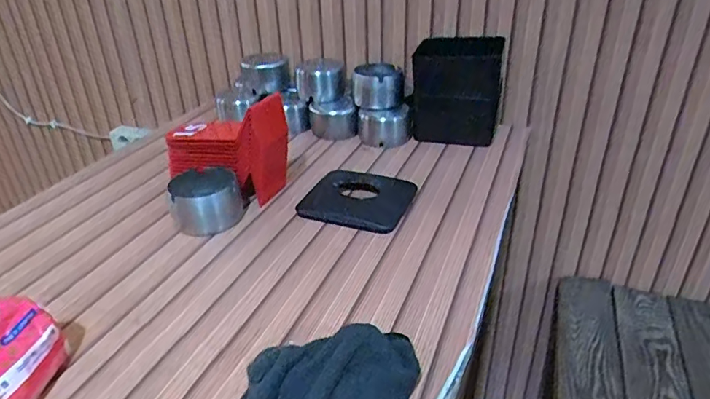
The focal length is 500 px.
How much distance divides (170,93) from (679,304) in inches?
43.05

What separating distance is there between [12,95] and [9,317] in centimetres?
115.1

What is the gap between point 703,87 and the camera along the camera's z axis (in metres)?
0.77

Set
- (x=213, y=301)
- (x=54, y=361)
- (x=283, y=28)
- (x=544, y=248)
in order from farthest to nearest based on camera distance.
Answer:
(x=544, y=248), (x=283, y=28), (x=213, y=301), (x=54, y=361)

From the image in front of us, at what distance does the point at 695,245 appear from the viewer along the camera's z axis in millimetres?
879

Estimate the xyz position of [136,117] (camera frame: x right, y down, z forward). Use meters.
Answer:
(-0.508, -0.191, 1.167)

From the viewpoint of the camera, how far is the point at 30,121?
4.323 ft

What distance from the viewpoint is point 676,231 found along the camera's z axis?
2.893 feet

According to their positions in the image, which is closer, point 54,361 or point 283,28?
point 54,361

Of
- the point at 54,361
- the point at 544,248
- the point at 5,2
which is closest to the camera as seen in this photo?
the point at 54,361

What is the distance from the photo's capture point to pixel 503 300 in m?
1.10

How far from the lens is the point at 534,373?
1.17m

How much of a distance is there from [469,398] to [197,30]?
100.7 centimetres

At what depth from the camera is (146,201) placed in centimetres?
65.5

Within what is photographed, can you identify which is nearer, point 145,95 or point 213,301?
point 213,301

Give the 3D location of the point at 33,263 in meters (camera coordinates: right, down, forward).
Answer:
(-0.352, 0.070, 0.550)

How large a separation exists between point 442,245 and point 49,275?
0.42 meters

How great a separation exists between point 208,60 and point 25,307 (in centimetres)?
72.7

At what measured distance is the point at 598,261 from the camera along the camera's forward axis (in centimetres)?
106.7

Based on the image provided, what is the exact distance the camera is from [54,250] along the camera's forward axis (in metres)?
0.58

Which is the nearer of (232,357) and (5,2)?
(232,357)

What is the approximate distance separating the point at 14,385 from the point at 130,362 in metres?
0.08

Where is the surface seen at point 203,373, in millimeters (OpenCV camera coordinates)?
(-124, 142, 410)
